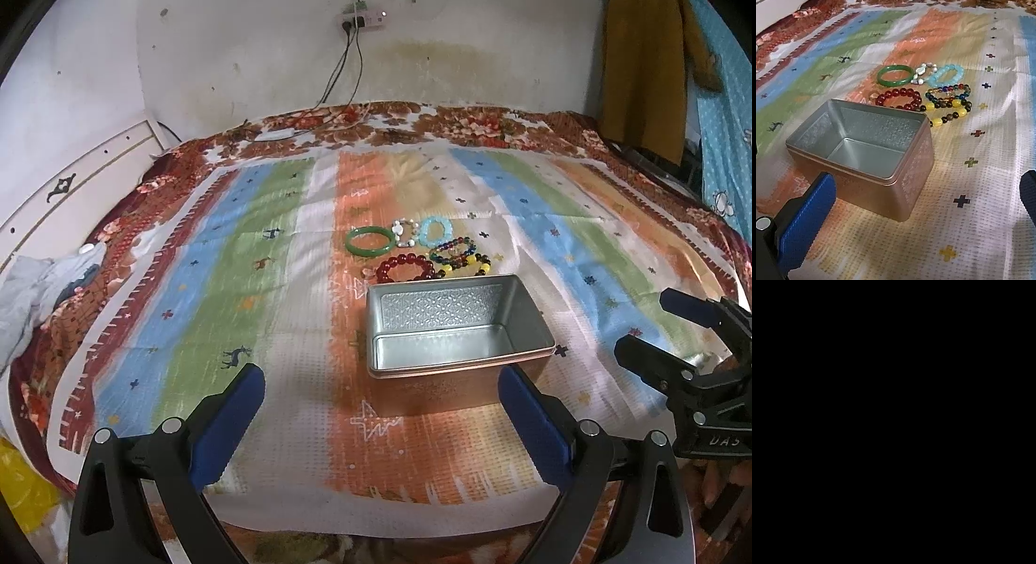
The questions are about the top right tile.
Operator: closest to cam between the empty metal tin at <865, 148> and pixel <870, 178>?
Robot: Pixel <870, 178>
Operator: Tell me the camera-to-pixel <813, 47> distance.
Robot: 631 millimeters
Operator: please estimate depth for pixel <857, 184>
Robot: 206 millimeters
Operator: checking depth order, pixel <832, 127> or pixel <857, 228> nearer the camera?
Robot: Pixel <857, 228>
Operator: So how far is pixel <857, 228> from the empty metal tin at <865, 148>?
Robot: 116 millimeters
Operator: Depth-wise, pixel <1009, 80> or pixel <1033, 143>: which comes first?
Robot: Pixel <1033, 143>
